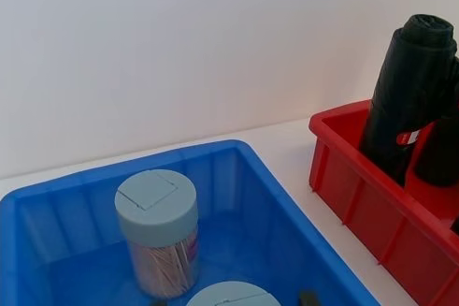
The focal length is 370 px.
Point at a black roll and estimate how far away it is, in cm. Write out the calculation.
Position in the image: (410, 94)
Edges: (376, 85), (439, 108)
Span in pixels = √((439 - 376)² + (108 - 85)²) = 67 px
True span ≈ 4.3 cm
Depth = focal length × true span / span in pixels = 370 × 4.3 / 67 = 23.7 cm
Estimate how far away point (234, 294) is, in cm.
17.5
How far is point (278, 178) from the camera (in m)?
0.369
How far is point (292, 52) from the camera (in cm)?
38.6
